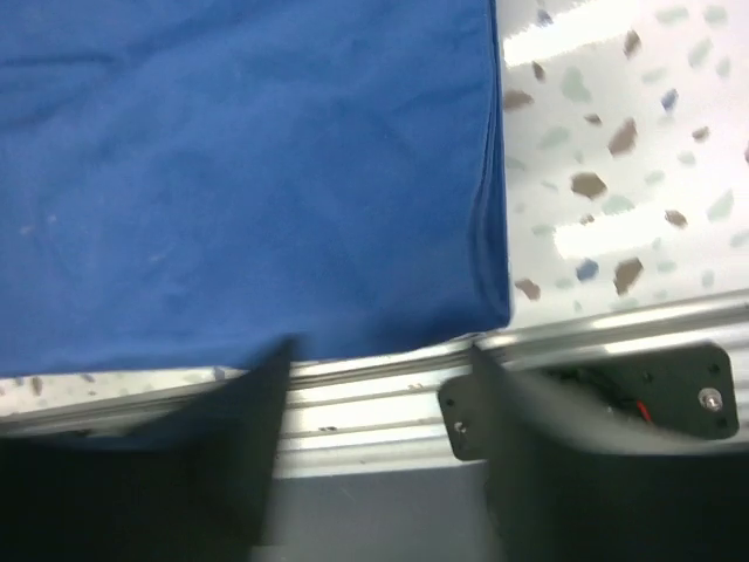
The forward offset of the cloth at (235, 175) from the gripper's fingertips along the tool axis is 20 centimeters.
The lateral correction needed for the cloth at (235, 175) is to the left.
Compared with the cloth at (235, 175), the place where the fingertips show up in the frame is lower.
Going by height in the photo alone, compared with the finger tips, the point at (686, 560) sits lower.
